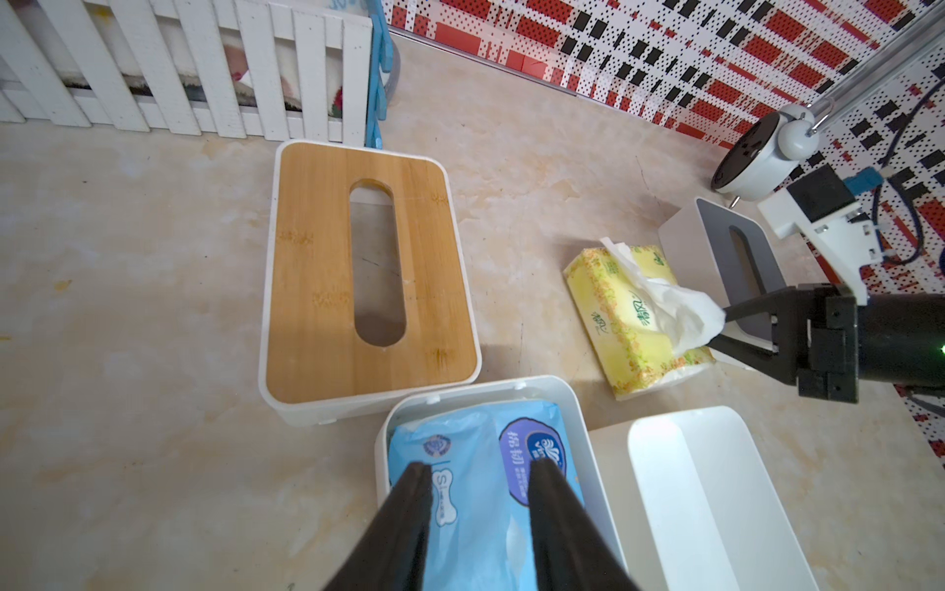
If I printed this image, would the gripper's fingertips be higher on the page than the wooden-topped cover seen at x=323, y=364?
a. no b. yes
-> a. no
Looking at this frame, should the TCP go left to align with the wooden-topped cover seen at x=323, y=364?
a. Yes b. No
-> a. Yes
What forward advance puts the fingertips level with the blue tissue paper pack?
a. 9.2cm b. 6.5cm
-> b. 6.5cm
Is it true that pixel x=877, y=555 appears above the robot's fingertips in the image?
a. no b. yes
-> a. no
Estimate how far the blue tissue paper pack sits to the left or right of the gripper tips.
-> Right: 0.2cm
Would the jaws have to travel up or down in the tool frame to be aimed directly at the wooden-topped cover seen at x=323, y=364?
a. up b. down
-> b. down
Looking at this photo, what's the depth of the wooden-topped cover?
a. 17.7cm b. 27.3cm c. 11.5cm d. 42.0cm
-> a. 17.7cm
